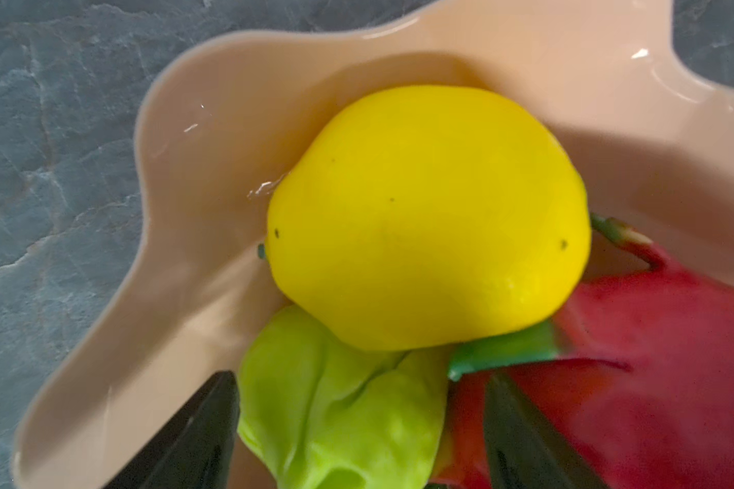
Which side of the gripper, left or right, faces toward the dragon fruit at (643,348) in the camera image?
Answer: right
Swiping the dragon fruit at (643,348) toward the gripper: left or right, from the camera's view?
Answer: left
